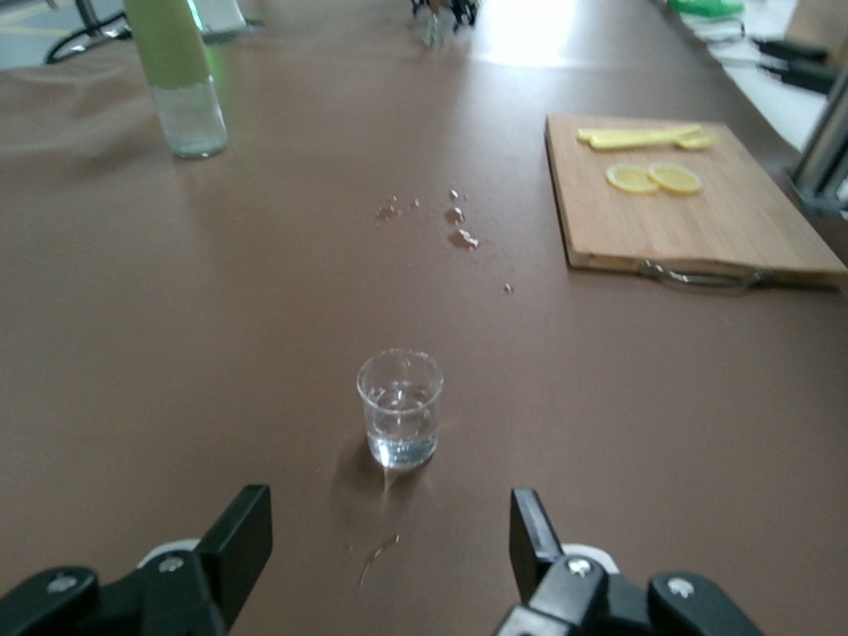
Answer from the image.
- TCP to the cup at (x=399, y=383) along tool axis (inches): 7.8
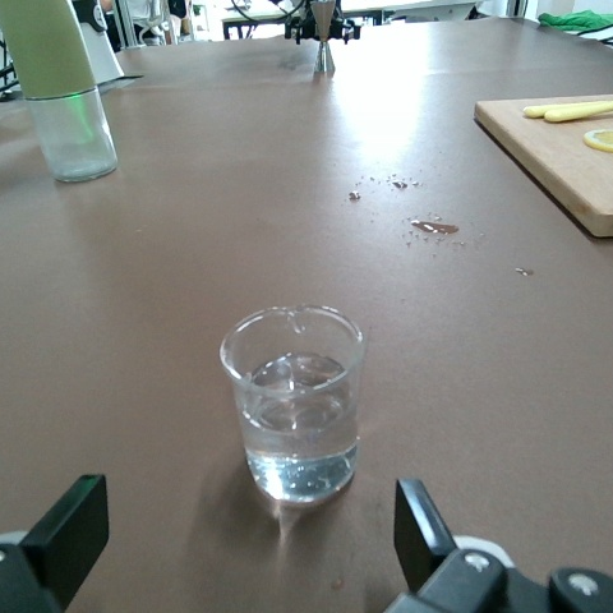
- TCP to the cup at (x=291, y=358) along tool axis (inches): 1.8
